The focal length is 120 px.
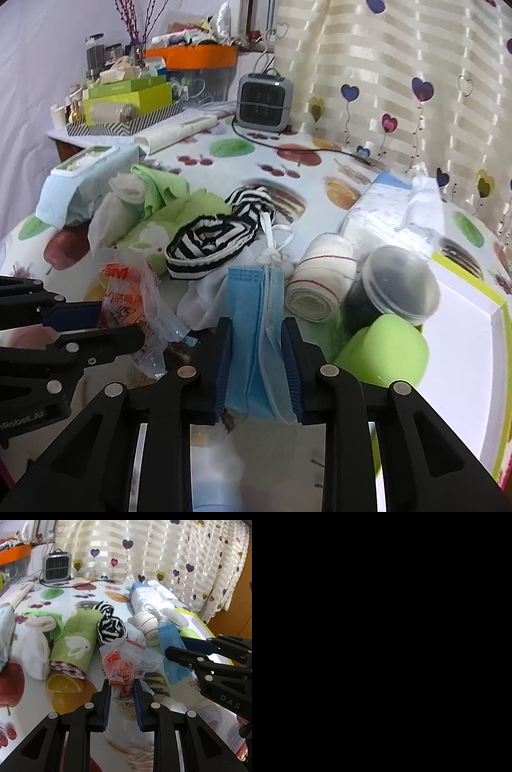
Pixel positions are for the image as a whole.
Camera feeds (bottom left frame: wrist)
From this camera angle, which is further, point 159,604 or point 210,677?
point 159,604

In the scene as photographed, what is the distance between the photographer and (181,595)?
2.628 feet

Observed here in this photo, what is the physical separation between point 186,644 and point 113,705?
12.6cm

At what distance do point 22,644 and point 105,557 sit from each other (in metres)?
0.573

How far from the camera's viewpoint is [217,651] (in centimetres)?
11.9

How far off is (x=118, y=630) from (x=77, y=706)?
4.64 inches

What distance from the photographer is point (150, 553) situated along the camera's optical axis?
0.522 metres

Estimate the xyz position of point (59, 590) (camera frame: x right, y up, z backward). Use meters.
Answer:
(-0.224, 0.193, -0.330)

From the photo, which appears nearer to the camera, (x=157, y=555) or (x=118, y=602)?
(x=118, y=602)

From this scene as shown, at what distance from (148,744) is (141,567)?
2.504 feet

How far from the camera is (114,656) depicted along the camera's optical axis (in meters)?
0.108

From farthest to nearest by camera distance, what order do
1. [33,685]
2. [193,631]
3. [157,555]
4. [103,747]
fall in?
1. [157,555]
2. [193,631]
3. [33,685]
4. [103,747]

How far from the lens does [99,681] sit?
0.161 meters

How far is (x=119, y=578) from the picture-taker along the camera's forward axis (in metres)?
0.621

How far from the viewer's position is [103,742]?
10.4 cm

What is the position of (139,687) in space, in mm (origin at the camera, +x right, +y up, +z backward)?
(12, -37, -100)

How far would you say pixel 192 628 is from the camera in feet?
1.177

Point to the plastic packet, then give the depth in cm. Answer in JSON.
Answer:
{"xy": [123, 667], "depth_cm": 11.0}
